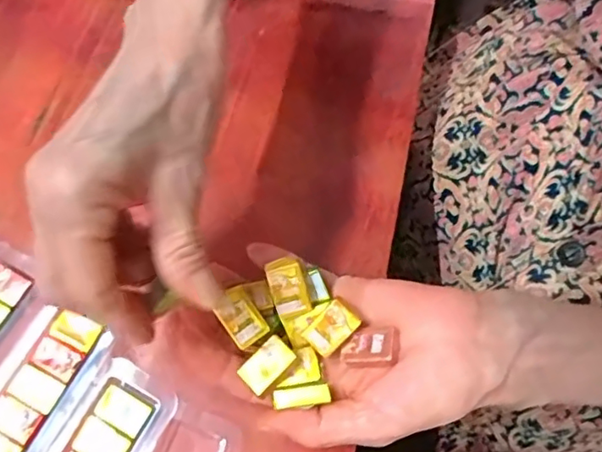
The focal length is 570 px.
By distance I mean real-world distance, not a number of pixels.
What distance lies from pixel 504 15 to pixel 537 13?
0.120 feet

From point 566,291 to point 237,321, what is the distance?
19.5 cm

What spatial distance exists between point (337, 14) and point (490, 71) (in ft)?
0.366

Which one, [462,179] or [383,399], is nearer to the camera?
[383,399]

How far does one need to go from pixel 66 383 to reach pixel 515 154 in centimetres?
29.1

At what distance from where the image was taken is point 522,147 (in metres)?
0.350

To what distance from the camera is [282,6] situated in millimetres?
401

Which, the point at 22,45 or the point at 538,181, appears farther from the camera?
the point at 22,45

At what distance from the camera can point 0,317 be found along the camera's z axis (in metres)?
0.302

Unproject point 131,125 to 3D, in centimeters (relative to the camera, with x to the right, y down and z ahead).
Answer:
(-6.0, -3.5, 20.0)

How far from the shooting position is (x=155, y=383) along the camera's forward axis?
28.5 centimetres

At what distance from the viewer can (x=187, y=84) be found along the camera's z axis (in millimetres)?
208

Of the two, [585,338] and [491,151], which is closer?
[585,338]

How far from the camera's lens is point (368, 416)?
24.7cm

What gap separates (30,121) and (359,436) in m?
0.281

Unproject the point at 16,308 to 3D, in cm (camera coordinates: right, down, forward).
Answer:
(-15.2, 4.4, 30.3)

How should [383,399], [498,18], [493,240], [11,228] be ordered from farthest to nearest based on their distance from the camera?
[498,18] → [493,240] → [11,228] → [383,399]

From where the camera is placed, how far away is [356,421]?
0.247 meters

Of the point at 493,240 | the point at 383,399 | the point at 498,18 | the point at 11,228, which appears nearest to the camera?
the point at 383,399

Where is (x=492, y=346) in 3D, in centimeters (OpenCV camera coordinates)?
(8.5, 5.3, 25.2)

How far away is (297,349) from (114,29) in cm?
26.1

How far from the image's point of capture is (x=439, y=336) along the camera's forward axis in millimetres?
255

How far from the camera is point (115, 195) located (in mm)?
200
